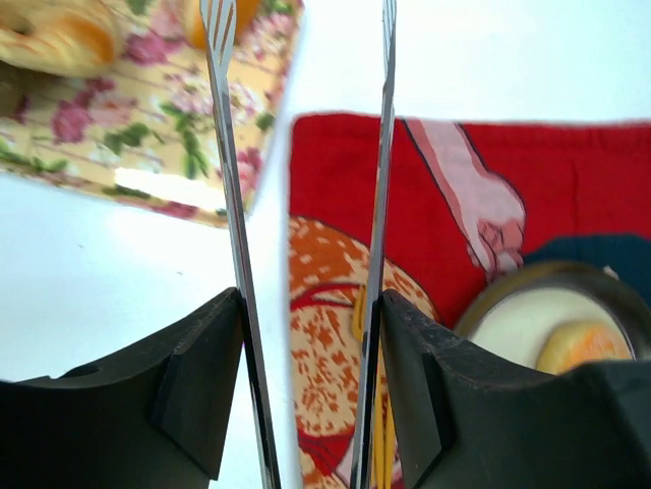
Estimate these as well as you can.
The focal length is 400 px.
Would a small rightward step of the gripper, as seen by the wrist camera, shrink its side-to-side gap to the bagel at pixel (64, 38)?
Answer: no
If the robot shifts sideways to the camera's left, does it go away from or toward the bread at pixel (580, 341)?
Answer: away from
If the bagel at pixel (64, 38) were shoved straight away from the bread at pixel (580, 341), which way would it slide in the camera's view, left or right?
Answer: left
